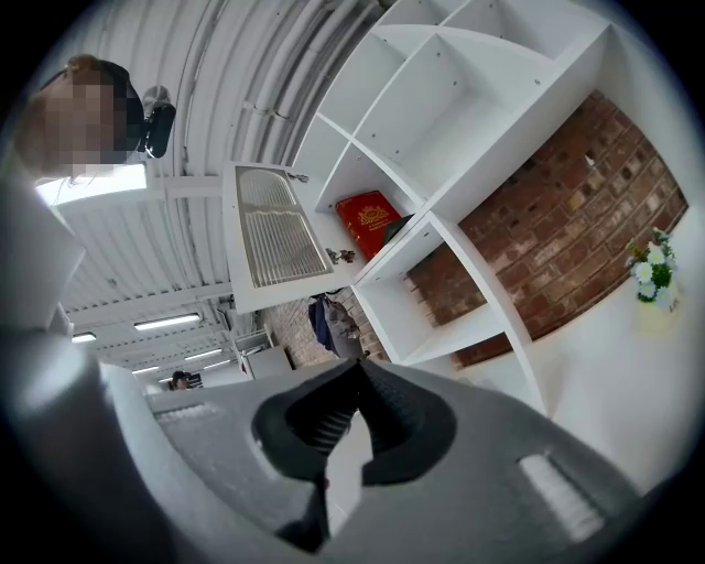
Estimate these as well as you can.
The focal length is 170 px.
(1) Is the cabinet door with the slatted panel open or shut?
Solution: It's open.
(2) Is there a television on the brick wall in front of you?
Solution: No, I can't see a television on the brick wall.
(3) Based on this photo, what's the distance between the point at pixel [367, 219] and the spot at [282, 343]? Reply in plain English.
Solution: The distance of the point at pixel [367, 219] from the spot at [282, 343] is about 245 centimetres.
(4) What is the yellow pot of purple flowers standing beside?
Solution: The flowers are white and blue, not purple; they're by a brick wall.
